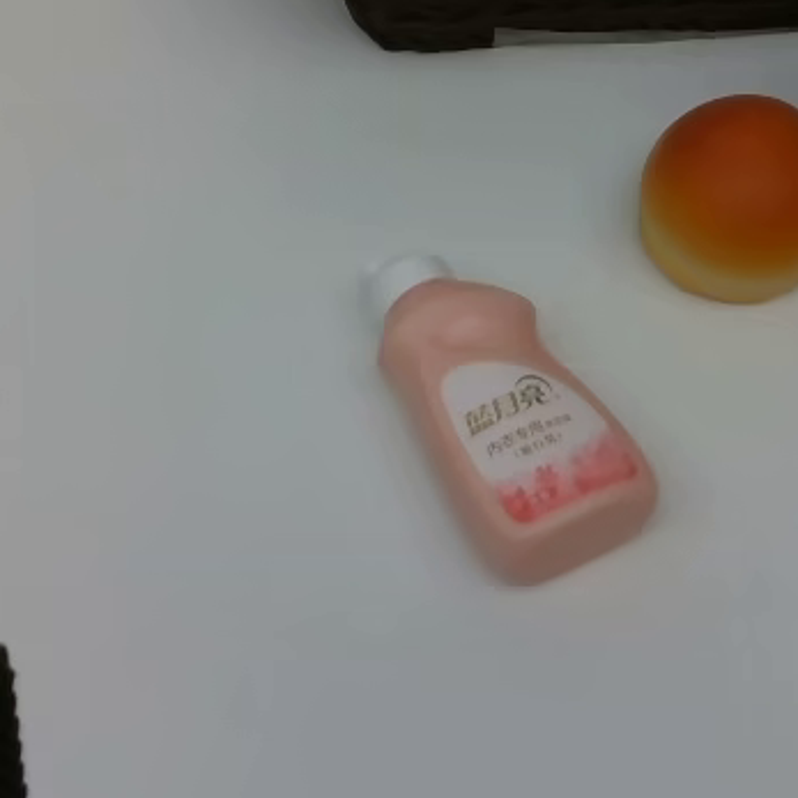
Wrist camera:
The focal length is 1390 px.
Judging by the image, how wide do you think the pink bottle is?
=> About 0.050 metres
Estimate the camera's range to the pink bottle.
=> About 0.407 metres
